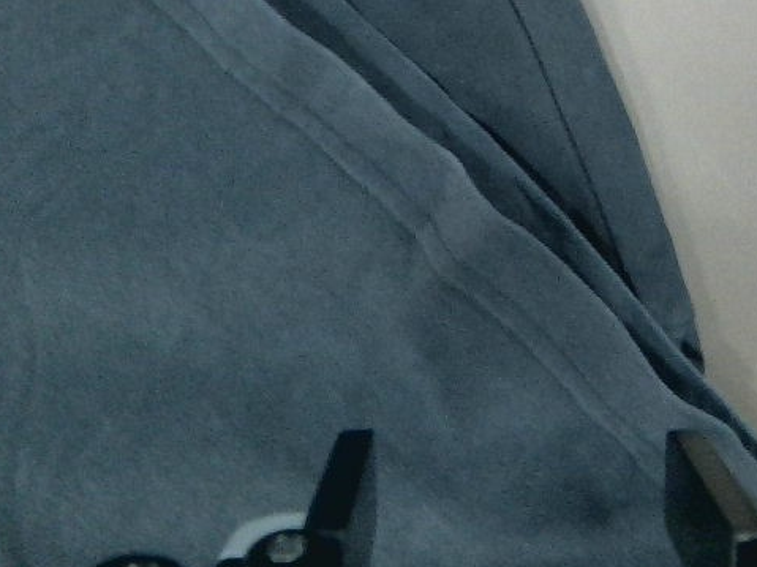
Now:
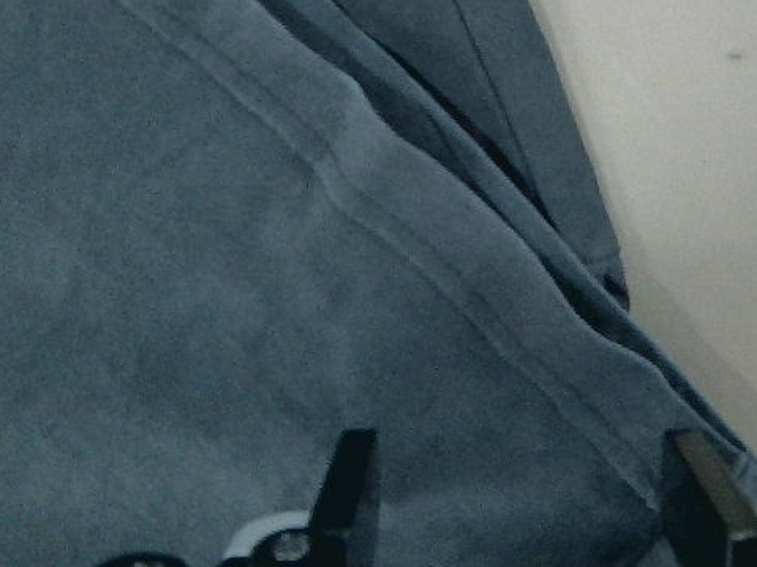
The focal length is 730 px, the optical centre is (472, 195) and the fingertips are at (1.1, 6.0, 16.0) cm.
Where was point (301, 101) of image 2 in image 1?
[404, 174]
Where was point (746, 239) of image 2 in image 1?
out of view
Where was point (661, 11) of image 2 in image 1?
[738, 95]
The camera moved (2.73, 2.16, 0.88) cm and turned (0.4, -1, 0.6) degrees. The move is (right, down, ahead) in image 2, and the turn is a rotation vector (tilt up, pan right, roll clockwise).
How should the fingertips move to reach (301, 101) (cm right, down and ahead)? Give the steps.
In image 1: (404, 174)
Lens distortion: small
With the camera's turn undone = (404, 174) rotated by (-0.4, 1, -0.6) degrees = (417, 180)
Parallax in x = 417 - 301 = 116 px
Pixels from centre = 417 - 472 = -55 px
Depth = (focal length * move right - pixels from centre * move ahead) / parallax = (730 * 2.73 - (-55) * 0.88) / 116 = (1992.9 - (-48.4)) / 116 = 2041.3 / 116 = 17.6 cm
Right of the camera = (x - centre x) * depth / focal length = (301 - 472) * 17.6 / 730 = -4.1 cm
Down from the camera = (y - centre y) * depth / focal length = (101 - 195) * 17.6 / 730 = -2.3 cm
Offset = (right, down, depth) - fingertips = (-4.1, -2.3, 17.6) - (1.1, 6.0, 16.0) = (-5.2, -8.3, 1.6) cm
Would the fingertips close on that exact spot? no
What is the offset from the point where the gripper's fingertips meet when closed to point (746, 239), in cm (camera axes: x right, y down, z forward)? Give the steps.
In image 1: out of view, so can't triangulate
Depth by eye ~ 19.0 cm
Right of the camera = (x - centre x) * depth / focal length = (746 - 472) * 19.0 / 730 = 7.1 cm
Down from the camera = (y - centre y) * depth / focal length = (239 - 195) * 19.0 / 730 = 1.1 cm
Offset = (right, down, depth) - fingertips = (7.1, 1.1, 19.0) - (1.1, 6.0, 16.0) = (6.0, -4.9, 3.0) cm
Would the fingertips close on that exact spot? no
